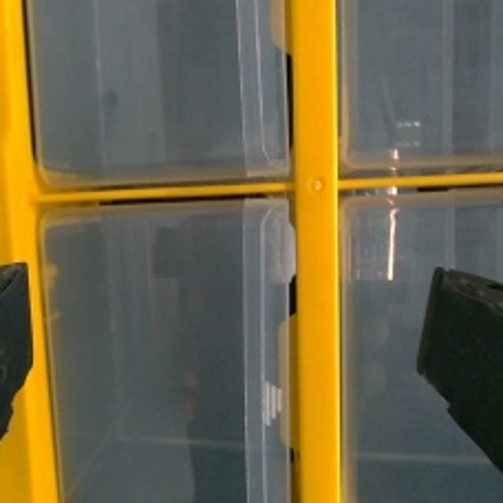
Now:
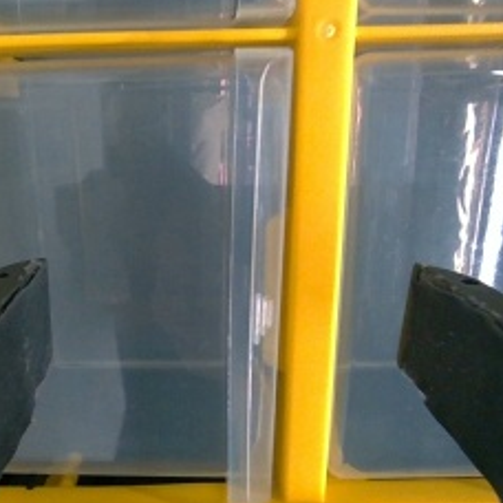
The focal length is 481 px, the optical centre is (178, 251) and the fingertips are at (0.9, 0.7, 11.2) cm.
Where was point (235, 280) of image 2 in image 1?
[249, 370]
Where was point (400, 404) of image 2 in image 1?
[411, 493]
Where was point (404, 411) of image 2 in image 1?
[412, 498]
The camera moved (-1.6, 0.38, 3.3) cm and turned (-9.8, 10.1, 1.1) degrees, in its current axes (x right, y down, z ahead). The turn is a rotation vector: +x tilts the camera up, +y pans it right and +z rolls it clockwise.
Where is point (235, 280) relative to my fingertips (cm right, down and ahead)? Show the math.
Same point in image 1: (249, 370)
Lens distortion: small
With the camera's turn undone = (249, 370) rotated by (9.8, -10.1, -1.1) degrees = (164, 284)
Parallax in x = 164 - 235 = -71 px
Pixels from centre = 164 - 178 = -14 px
Depth = (focal length · move right - pixels from centre · move ahead) / parallax = (481 · (-1.6) - (-14) · 3.3) / (-71) = (-769.6 - (-46.2)) / (-71) = -723.4 / (-71) = 10.2 cm
Right of the camera = (x - centre x) · depth / focal length = (235 - 178) · 10.2 / 481 = 1.2 cm
Down from the camera = (y - centre y) · depth / focal length = (280 - 251) · 10.2 / 481 = 0.6 cm
Offset = (right, down, depth) - fingertips = (1.2, 0.6, 10.2) - (0.9, 0.7, 11.2) = (0.3, -0.1, -1.0) cm
Would the fingertips close on that exact spot? yes
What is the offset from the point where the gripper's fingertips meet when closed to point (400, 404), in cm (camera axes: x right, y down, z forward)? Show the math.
Same point in image 1: (411, 493)
Lens distortion: small
With the camera's turn undone = (411, 493) rotated by (9.8, -10.1, -1.1) degrees = (306, 383)
Parallax in x = 306 - 400 = -94 px
Pixels from centre = 306 - 178 = 128 px
Depth = (focal length · move right - pixels from centre · move ahead) / parallax = (481 · (-1.6) - 128 · 3.3) / (-94) = (-769.6 - 422.4) / (-94) = -1192 / (-94) = 12.7 cm
Right of the camera = (x - centre x) · depth / focal length = (400 - 178) · 12.7 / 481 = 5.9 cm
Down from the camera = (y - centre y) · depth / focal length = (404 - 251) · 12.7 / 481 = 4.0 cm
Offset = (right, down, depth) - fingertips = (5.9, 4.0, 12.7) - (0.9, 0.7, 11.2) = (5.0, 3.3, 1.5) cm
Would the fingertips close on that exact spot? no
